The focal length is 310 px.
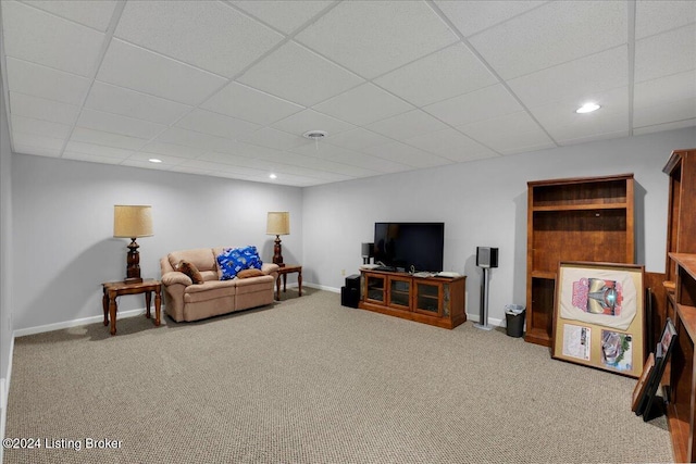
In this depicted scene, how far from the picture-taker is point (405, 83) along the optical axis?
78.8 inches

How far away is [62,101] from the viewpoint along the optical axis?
2273mm

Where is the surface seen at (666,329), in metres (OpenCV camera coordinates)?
(2.41, 0.74, 2.37)

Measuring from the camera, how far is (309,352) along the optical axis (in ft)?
10.9

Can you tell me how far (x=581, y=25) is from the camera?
1440 millimetres

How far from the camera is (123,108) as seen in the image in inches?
94.3

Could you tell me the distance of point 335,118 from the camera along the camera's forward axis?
2.65 m

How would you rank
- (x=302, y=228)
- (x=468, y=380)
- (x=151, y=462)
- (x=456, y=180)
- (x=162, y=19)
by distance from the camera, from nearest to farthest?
(x=162, y=19), (x=151, y=462), (x=468, y=380), (x=456, y=180), (x=302, y=228)

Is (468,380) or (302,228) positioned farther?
(302,228)

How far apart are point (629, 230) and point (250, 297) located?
4791 millimetres

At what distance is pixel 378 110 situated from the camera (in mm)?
2461

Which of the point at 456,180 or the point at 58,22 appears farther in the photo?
the point at 456,180

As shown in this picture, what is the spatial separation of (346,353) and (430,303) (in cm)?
162

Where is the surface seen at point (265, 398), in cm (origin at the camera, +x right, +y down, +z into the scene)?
(-64, 130, 245)

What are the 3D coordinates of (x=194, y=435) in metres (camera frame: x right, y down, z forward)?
(-0.99, 1.31, 2.02)

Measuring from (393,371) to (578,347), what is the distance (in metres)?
1.85

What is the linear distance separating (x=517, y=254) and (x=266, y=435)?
3494 millimetres

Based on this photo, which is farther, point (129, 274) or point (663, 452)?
point (129, 274)

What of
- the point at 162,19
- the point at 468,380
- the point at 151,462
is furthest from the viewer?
the point at 468,380

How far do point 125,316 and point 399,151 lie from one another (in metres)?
4.57

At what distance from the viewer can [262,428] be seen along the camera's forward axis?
6.85 ft

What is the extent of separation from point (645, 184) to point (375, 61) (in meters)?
3.23

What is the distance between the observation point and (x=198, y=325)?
422 cm
